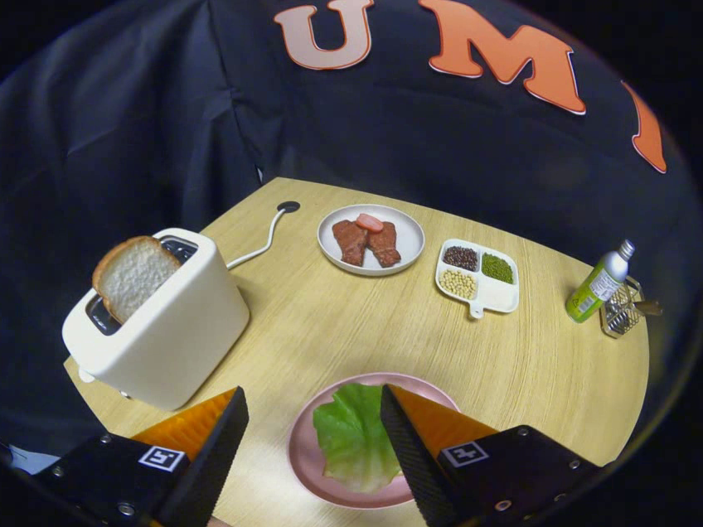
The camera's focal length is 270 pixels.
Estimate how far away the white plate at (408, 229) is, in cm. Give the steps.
True span ≈ 20.3 cm
Opposite edges: (318, 239), (424, 239)
Apparent span = 424 - 318 = 106 px
Depth = focal length · true span / apparent span = 270 · 20.3 / 106 = 51.7 cm
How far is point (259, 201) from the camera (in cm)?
67.0
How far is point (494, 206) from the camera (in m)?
0.541
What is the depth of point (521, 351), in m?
0.307
